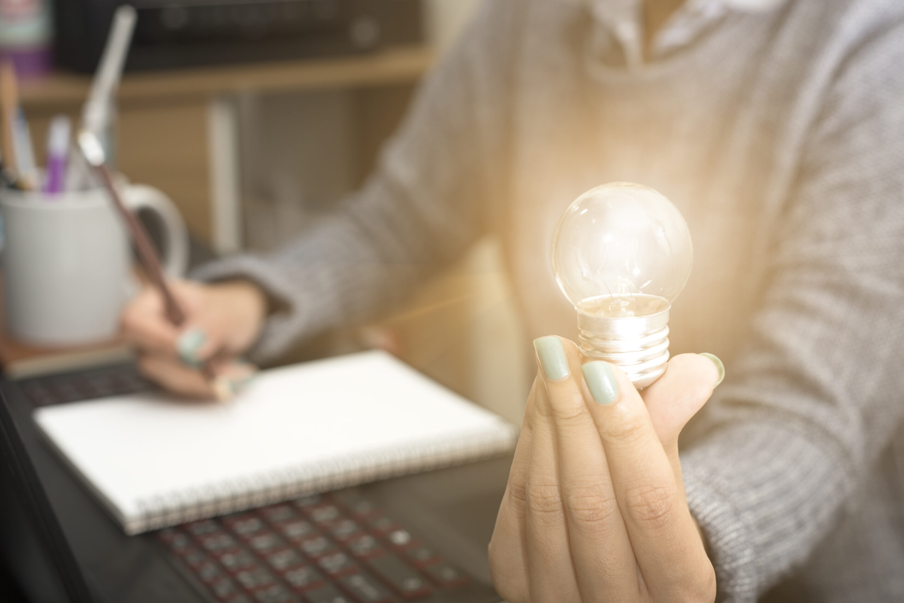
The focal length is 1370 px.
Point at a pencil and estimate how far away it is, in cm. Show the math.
Position in the image: (147, 252)
Edge pixels: (81, 133), (225, 401)
Span in pixels = sqrt((225 - 81)^2 + (401 - 133)^2) = 304 px
Physical span ≈ 16.4 cm
Distance from the camera = focal length * physical span / span in pixels = 1370 * 16.4 / 304 = 73.9 cm
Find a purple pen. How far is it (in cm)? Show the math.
Position in the image: (57, 154)
Edge pixels: (52, 194), (61, 115)
Span in pixels = sqrt((61 - 52)^2 + (194 - 115)^2) = 80 px
Physical span ≈ 4.8 cm
Distance from the camera = focal length * physical span / span in pixels = 1370 * 4.8 / 80 = 82.2 cm
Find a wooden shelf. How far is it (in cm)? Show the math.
Position in the image: (241, 78)
Edge pixels: (21, 93), (429, 64)
Span in pixels = sqrt((429 - 21)^2 + (93 - 64)^2) = 409 px
Physical span ≈ 40.6 cm
Distance from the camera = focal length * physical span / span in pixels = 1370 * 40.6 / 409 = 136.0 cm
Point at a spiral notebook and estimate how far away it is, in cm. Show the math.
Position in the image: (269, 438)
Edge pixels: (67, 459), (508, 423)
Span in pixels = sqrt((508 - 67)^2 + (459 - 423)^2) = 442 px
Physical span ≈ 21.7 cm
Distance from the camera = focal length * physical span / span in pixels = 1370 * 21.7 / 442 = 67.3 cm
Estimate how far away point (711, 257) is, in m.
0.79
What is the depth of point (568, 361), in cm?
46.8
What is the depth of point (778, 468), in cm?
60.6
